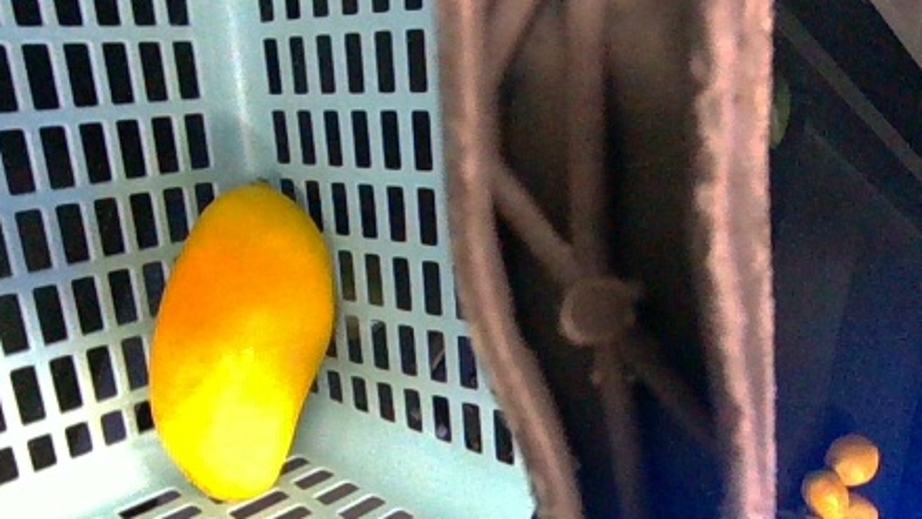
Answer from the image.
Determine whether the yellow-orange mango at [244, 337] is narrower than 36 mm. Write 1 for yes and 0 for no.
0
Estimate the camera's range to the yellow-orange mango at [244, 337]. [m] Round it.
0.29 m
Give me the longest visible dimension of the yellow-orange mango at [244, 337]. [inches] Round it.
4 in
